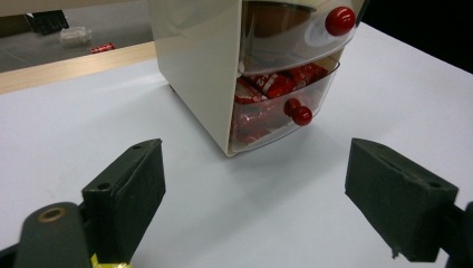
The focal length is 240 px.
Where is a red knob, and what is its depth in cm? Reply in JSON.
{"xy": [340, 19], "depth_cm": 14.6}
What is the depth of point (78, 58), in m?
0.383
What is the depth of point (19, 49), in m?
1.556
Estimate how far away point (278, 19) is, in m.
0.142
